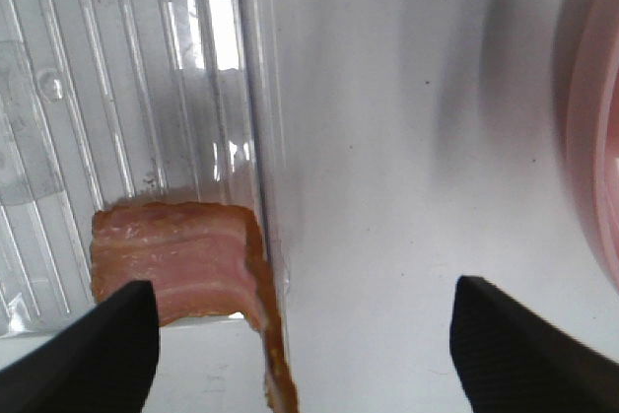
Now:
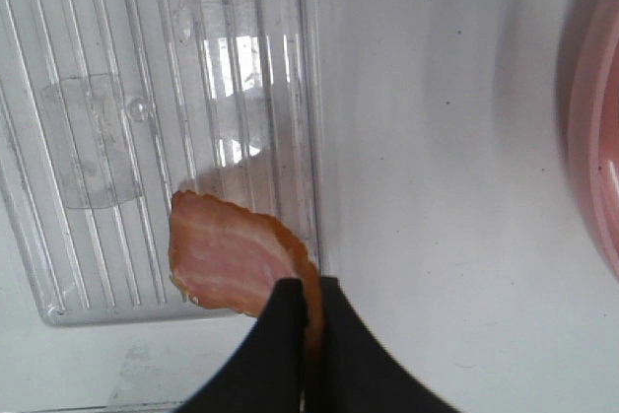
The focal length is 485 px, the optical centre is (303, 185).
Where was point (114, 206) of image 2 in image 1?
[31, 202]
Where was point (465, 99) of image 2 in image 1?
[448, 77]
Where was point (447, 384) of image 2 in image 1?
[420, 393]
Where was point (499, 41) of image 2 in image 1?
[490, 8]
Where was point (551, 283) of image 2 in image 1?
[538, 285]
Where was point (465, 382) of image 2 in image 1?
[440, 391]
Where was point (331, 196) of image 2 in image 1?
[291, 191]
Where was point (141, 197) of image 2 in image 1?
[62, 192]
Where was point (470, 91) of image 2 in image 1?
[455, 68]
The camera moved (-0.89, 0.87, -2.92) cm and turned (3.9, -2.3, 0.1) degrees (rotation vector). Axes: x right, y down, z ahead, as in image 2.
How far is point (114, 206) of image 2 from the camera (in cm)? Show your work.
Match in image 1: (31, 202)
Lens distortion: small
Without the rotation = (31, 202) rotated by (-3.9, 2.3, -0.1) degrees = (55, 235)
Disparity in x = 55 - 114 = -59 px
Pixels from centre = 55 - 303 = -248 px
Depth = (focal length * move right - pixels from centre * move ahead) / disparity = (485 * (-0.89) - (-248) * (-2.92)) / (-59) = (-431.65 - 724.16) / (-59) = -1155.81 / (-59) = 19.6 cm
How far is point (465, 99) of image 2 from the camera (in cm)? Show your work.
Match in image 1: (448, 77)
Lens distortion: small
Without the rotation = (448, 77) rotated by (-3.9, 2.3, -0.1) degrees = (467, 110)
Disparity in y = 110 - 99 = 11 px
Pixels from centre = 110 - 185 = -75 px
Depth = (focal length * move down - pixels from centre * move ahead) / disparity = (485 * 0.87 - (-75) * (-2.92)) / 11 = (421.95 - 219) / 11 = 202.95 / 11 = 18.4 cm
